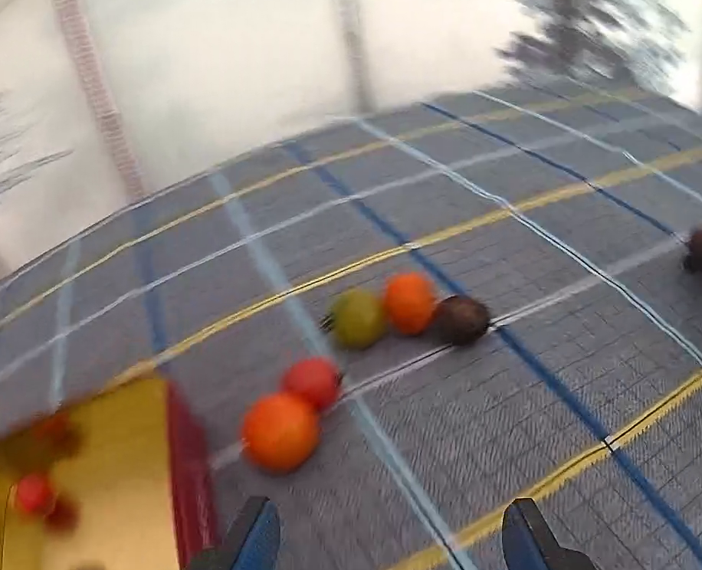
How much distance separates the camera from the spot at pixel column 359, row 516? [meters] Answer in JSON.
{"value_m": 0.211}
How far off is the spot at pixel column 319, row 203 from whoever took this picture? [meters] Answer in JSON.
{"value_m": 0.465}
How much distance separates the camera from the spot at pixel column 531, row 115? [meters] Answer in JSON.
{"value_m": 0.592}
Compute the depth of the spot at pixel column 549, row 183 in camera coordinates. [meters] Answer in JSON.
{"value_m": 0.434}
I need the actual distance from the spot at pixel column 549, row 92 to the spot at pixel column 359, row 516, not the on-screen one. [meters] Answer in JSON.
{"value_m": 0.713}
